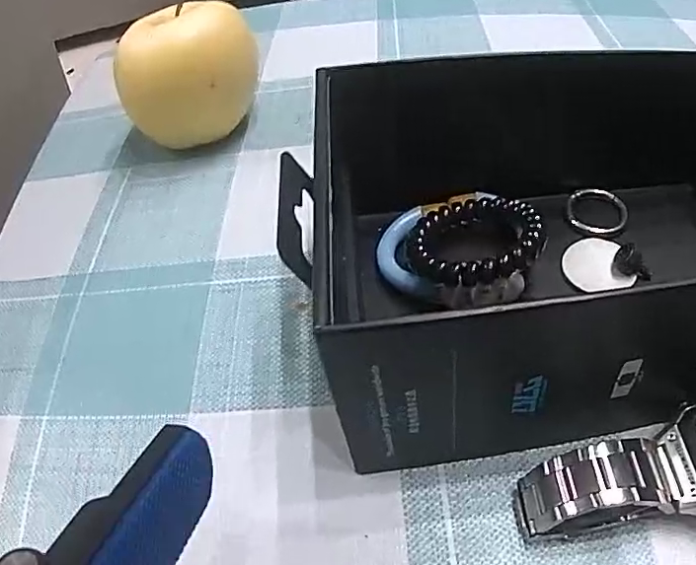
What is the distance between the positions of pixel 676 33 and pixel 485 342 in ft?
1.157

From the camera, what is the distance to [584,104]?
21.3 centimetres

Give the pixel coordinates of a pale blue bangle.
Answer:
[390, 257]

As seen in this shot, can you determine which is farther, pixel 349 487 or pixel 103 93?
pixel 103 93

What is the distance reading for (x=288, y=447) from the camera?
0.618 feet

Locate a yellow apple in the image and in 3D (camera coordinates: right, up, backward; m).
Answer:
[187,73], at (-0.076, 0.093, -0.261)

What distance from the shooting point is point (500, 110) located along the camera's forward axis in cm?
21.6

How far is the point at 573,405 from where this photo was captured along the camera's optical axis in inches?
6.20

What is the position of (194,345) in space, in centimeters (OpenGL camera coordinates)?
(-5.7, -2.3, -22.1)

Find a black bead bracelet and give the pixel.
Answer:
(476,236)

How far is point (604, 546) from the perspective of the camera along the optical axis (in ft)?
0.495

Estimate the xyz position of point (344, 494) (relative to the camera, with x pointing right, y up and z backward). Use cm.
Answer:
(-0.3, -6.3, -17.6)

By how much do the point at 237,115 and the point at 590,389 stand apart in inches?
8.57

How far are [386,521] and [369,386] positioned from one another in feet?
0.172

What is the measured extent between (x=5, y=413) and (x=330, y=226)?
6.23 inches

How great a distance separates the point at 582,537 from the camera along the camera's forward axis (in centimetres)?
15.4

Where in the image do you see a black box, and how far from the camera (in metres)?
(595, 383), 0.150 metres

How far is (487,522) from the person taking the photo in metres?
0.163

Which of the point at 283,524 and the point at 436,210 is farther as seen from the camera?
the point at 436,210

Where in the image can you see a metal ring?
(595, 211)

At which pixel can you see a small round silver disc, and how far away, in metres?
[595,270], 0.214 metres

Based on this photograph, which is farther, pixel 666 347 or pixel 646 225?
pixel 646 225

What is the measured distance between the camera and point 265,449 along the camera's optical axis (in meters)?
0.189
